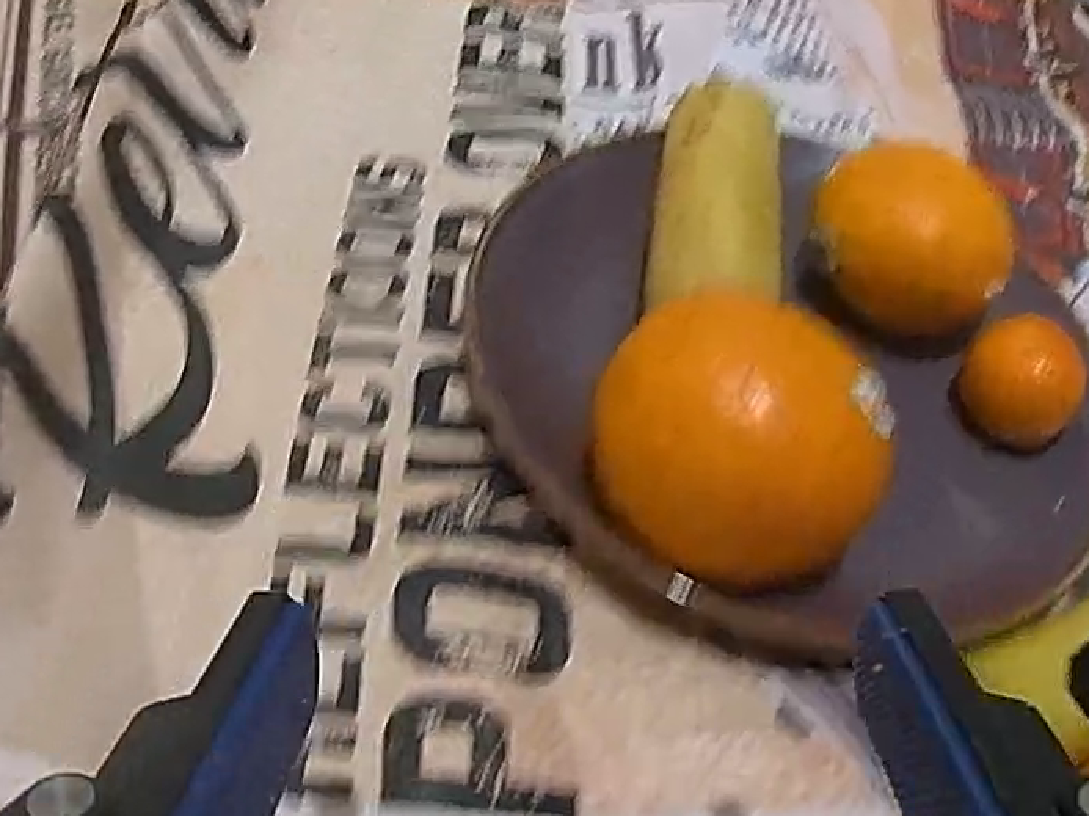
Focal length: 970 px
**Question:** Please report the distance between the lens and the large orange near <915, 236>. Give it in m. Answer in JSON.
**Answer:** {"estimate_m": 0.262}

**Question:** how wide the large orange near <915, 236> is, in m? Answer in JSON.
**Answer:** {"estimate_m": 0.060}

